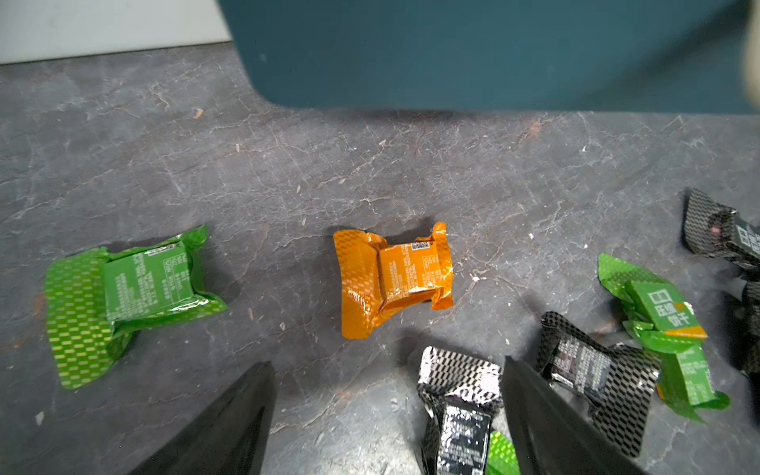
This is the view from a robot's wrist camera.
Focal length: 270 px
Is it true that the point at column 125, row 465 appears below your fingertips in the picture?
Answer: yes
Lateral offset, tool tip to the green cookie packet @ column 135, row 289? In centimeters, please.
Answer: 14.0 left
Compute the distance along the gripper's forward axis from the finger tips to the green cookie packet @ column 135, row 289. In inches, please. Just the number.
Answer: 2.2
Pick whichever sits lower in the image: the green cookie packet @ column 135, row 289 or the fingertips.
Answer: the fingertips
